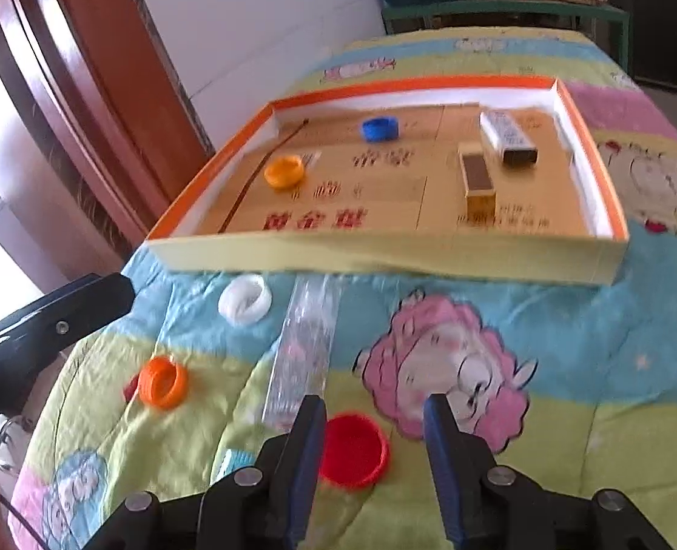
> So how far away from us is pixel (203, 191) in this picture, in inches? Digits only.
11.9
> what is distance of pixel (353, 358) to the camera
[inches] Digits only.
6.8
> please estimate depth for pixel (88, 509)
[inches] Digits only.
5.9
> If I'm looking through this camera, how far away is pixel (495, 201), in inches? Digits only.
7.8
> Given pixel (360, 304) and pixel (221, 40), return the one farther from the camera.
pixel (221, 40)
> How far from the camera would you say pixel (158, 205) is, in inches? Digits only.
15.0
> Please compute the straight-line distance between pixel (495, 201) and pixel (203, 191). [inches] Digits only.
9.1
